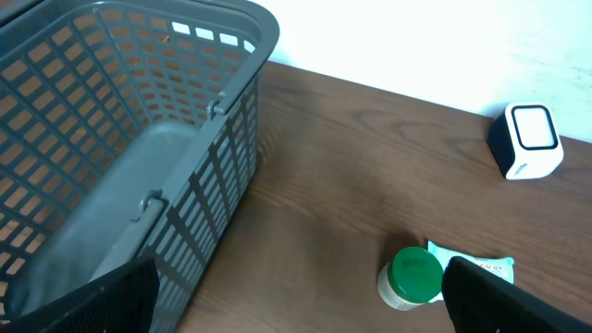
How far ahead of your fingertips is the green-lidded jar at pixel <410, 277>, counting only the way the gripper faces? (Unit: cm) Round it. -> 20
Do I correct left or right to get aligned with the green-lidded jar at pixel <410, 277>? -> right
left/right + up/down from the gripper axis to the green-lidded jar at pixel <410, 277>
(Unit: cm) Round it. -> right: 14, then down: 22
